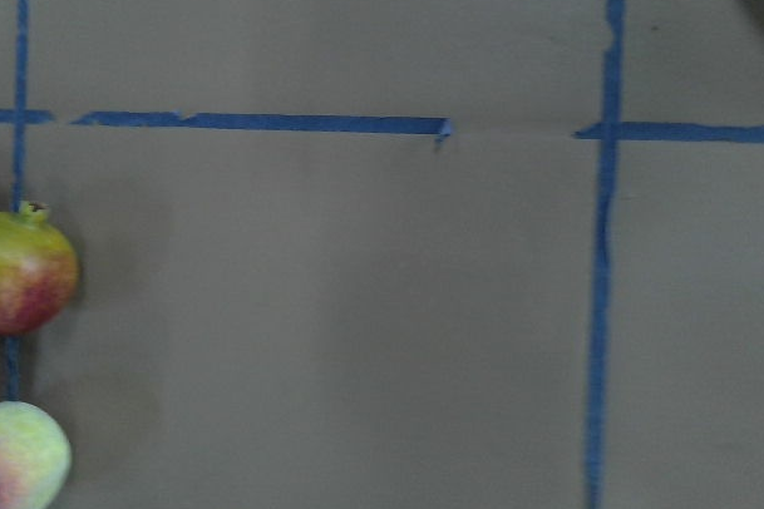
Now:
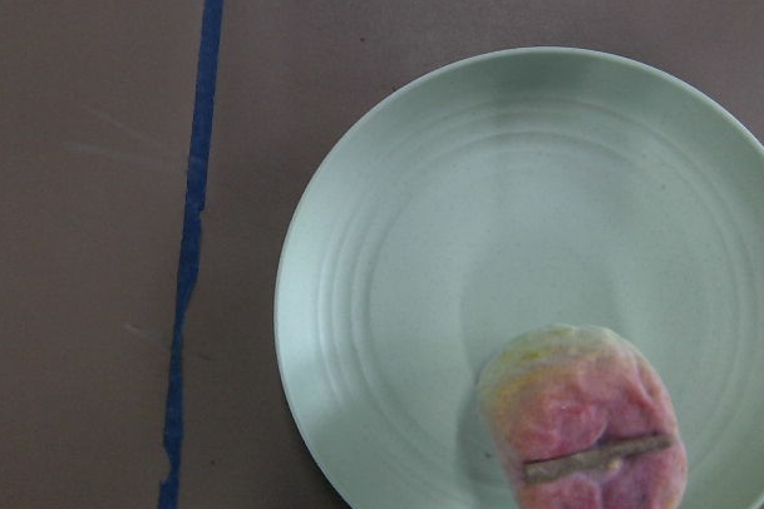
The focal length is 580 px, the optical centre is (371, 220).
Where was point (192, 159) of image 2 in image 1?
out of view
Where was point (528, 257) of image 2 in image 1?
out of view
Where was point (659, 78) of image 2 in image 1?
out of view
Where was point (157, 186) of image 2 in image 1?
out of view
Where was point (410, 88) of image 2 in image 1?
out of view
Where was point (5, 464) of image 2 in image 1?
[458, 52]
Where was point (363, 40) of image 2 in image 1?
out of view
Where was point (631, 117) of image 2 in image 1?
out of view
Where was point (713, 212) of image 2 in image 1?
out of view
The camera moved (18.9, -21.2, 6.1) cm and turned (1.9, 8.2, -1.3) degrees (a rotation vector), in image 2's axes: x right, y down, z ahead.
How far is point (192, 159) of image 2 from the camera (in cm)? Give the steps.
In image 1: out of view, so can't triangulate
Depth ≈ 29.1 cm
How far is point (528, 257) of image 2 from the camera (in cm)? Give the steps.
In image 1: out of view, so can't triangulate
Depth ≈ 27.0 cm
